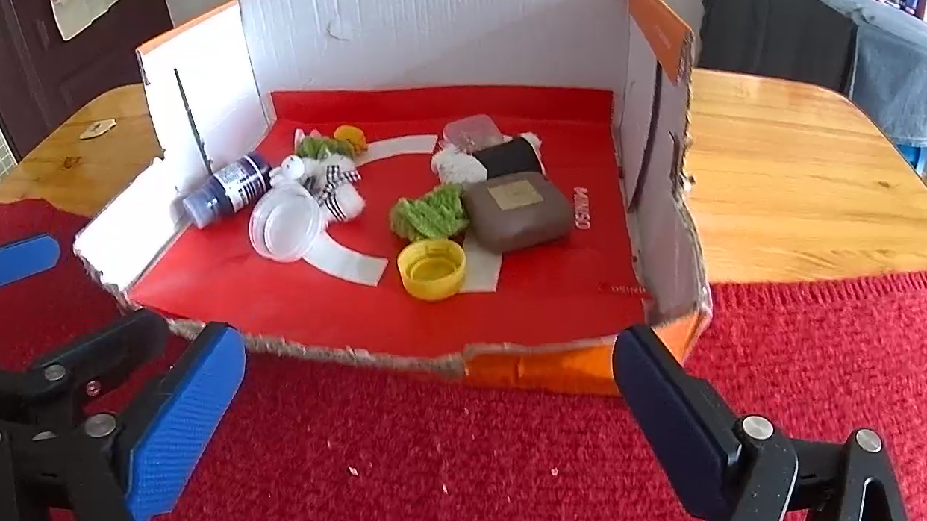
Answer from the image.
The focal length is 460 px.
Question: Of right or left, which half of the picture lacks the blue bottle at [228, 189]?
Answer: Right.

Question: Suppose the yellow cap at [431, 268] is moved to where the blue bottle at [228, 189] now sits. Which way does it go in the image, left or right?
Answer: Left.

